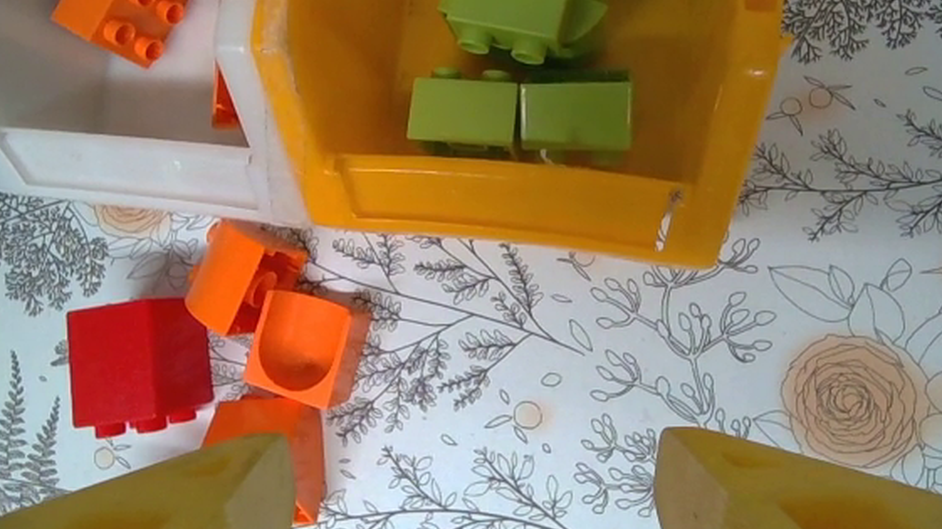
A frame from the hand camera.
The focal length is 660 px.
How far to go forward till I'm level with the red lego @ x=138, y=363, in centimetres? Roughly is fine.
It's 10 centimetres.

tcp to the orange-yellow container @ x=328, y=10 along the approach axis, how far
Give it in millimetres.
Around 115 millimetres to go.

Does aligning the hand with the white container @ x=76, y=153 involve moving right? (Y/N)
N

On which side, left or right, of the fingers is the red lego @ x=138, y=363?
Looks like left.

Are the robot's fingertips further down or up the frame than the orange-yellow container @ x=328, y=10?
In the frame, the robot's fingertips appear further down.

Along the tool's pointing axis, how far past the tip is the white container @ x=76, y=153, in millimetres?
Estimated 130 millimetres.

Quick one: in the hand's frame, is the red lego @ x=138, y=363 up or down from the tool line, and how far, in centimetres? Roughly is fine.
Go 6 centimetres down.

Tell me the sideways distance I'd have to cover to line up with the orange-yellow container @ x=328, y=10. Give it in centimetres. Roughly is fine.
Probably 4 centimetres to the left.

